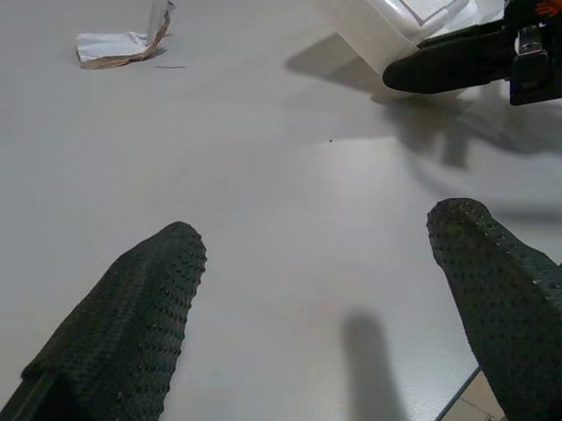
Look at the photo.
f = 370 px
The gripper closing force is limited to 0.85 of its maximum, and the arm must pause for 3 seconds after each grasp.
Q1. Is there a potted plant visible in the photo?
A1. No, there is not.

Q2. If I'm looking through this camera, how far away is the spot at pixel column 254, row 111 in centimetres? Leave out the unit.
A2. 22.8

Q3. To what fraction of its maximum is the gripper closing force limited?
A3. The gripper closing force is limited to 0.85 of its maximum.

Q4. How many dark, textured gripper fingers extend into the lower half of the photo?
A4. Two

Q5. please estimate depth for the spot at column 121, row 44
Give it in centimetres. Leave out the unit.
A5. 27.9

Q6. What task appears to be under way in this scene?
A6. Handling a white object on a table

